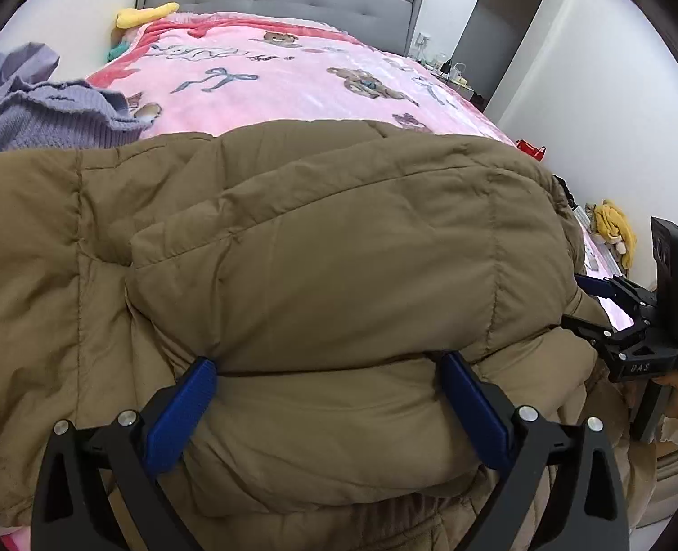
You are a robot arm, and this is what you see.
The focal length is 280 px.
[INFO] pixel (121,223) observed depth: 112 millimetres
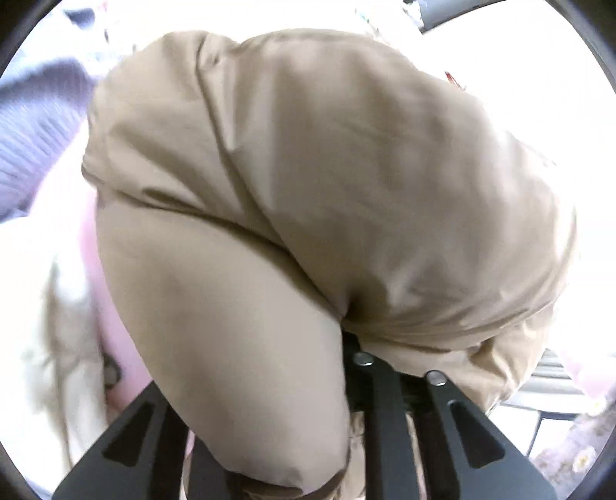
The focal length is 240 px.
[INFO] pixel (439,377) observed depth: 71 millimetres
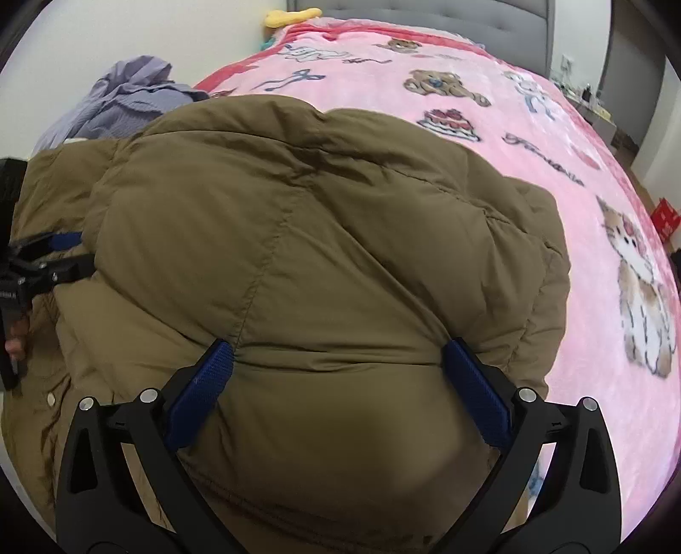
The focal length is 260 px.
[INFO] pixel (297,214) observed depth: 114 millimetres
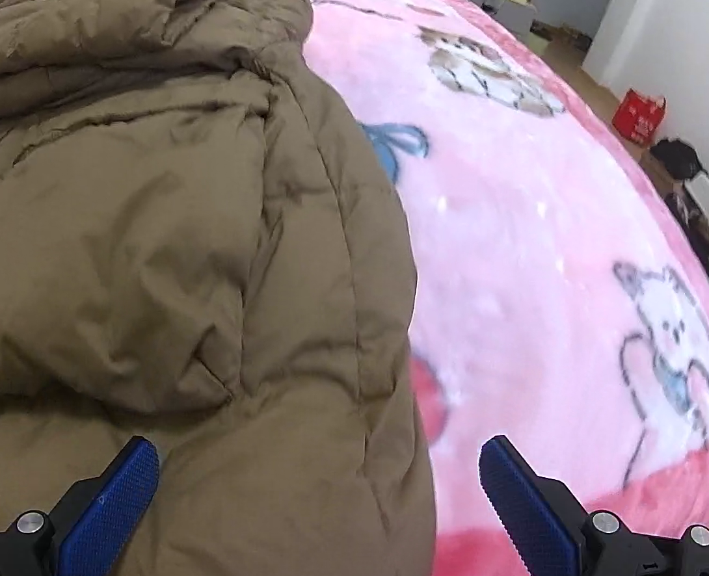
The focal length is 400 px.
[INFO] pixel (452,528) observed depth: 162 millimetres
